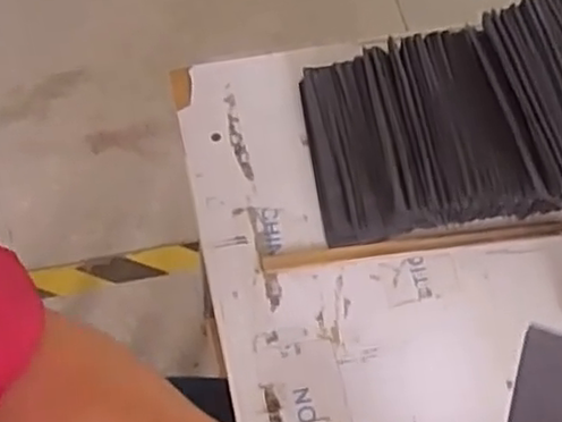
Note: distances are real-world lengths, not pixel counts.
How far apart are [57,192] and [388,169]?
1012 millimetres

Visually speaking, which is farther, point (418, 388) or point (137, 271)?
point (137, 271)

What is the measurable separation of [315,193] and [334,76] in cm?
10.6

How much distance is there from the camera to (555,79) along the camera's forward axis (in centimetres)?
57.4

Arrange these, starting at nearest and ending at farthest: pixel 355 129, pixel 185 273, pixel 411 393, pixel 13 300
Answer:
1. pixel 13 300
2. pixel 411 393
3. pixel 355 129
4. pixel 185 273

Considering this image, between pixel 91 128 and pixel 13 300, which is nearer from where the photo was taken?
pixel 13 300

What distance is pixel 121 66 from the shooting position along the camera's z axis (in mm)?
1510

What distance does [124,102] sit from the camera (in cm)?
150.1

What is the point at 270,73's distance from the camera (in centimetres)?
65.3

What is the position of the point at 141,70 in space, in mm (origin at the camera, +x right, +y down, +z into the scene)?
(-276, -276, 1493)

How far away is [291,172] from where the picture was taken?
2.039ft

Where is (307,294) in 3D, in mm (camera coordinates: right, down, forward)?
(20, 63, 579)

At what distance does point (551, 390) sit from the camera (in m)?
0.322

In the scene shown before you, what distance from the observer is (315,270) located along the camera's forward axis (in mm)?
585

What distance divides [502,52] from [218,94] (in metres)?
0.230

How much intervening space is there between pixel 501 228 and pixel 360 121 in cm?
14.1

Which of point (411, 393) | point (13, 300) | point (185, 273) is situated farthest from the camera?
point (185, 273)

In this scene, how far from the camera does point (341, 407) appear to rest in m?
0.551

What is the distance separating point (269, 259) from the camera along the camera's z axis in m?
0.590

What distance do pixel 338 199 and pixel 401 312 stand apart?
0.329 ft

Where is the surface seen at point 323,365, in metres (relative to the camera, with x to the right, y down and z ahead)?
(0.031, 0.114, 0.561)

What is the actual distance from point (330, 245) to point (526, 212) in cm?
16.2

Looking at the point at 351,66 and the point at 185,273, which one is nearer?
the point at 351,66
